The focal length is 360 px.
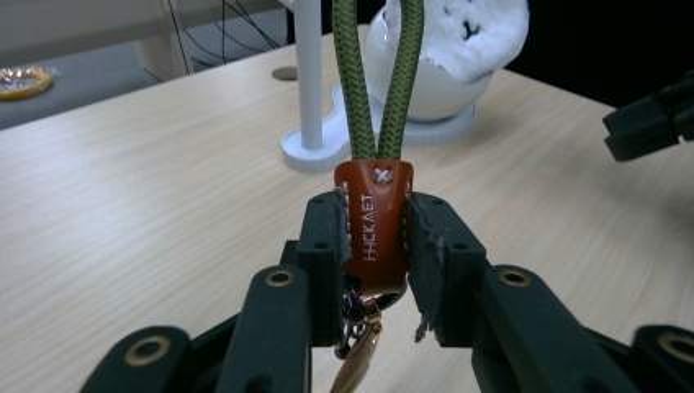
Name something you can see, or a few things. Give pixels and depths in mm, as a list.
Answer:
- small metal clasp [370, 325]: 89 mm

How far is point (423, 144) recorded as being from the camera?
1.206 feet

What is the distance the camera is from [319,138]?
332 millimetres

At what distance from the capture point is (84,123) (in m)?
0.378

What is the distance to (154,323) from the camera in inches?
8.61

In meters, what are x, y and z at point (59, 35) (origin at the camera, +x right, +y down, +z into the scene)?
(-1.014, -0.570, 1.244)

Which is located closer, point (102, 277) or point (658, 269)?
point (102, 277)

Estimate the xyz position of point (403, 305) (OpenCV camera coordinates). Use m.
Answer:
(0.037, 0.072, 0.236)

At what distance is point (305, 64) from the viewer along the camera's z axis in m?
0.282

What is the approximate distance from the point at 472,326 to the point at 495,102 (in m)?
0.431

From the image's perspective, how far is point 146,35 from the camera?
141.9 centimetres

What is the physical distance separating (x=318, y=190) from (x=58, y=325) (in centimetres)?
19.9

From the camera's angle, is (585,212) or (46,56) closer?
(585,212)

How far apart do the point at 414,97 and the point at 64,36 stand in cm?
148.8

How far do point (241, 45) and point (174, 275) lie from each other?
84.07 inches

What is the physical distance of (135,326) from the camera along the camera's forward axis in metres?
0.217

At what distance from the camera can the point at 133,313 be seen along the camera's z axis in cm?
22.3

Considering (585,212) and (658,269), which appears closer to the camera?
(658,269)
